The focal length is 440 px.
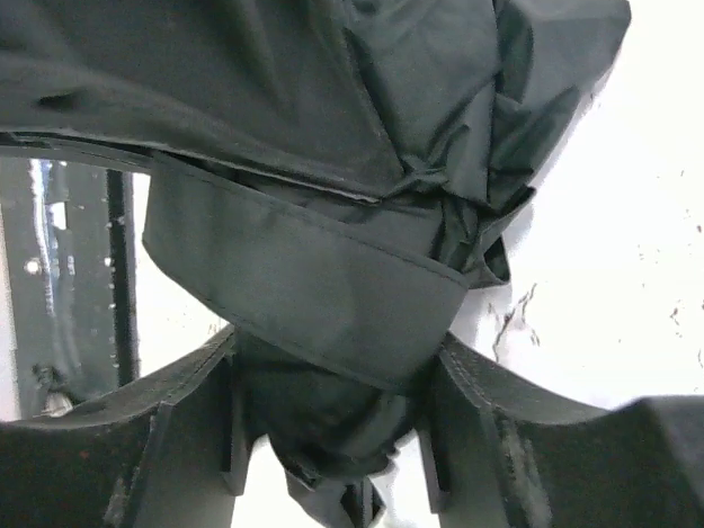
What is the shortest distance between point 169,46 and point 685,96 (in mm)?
117

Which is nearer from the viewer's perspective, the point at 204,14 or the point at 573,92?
the point at 204,14

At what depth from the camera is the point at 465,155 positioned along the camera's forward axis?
0.358 feet

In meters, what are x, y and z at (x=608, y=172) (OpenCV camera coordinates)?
(0.069, -0.025, 0.118)

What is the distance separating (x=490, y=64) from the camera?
4.33 inches

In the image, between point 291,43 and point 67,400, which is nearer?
point 291,43

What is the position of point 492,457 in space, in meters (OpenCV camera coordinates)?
(0.021, 0.029, 0.065)

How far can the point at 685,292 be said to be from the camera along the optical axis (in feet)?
0.370

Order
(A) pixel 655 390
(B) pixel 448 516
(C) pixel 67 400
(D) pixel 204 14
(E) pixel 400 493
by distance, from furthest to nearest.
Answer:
(C) pixel 67 400 > (E) pixel 400 493 > (A) pixel 655 390 > (B) pixel 448 516 > (D) pixel 204 14

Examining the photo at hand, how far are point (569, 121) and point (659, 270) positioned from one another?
46mm

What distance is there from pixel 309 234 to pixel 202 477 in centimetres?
5.5

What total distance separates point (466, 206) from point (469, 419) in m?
0.057

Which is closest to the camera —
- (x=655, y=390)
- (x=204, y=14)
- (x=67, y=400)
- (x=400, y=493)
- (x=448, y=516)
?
(x=204, y=14)

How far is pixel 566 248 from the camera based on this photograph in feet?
0.413

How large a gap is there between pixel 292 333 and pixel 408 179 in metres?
0.045

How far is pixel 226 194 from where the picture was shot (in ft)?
0.304

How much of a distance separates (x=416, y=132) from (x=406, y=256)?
32 mm

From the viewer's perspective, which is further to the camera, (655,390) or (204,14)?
(655,390)

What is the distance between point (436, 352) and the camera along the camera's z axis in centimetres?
10.8

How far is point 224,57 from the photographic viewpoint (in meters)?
0.079

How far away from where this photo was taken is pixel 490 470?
0.217 ft

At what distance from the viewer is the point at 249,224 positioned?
9.3 centimetres

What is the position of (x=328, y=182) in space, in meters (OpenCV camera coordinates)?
(-0.005, -0.018, 0.098)
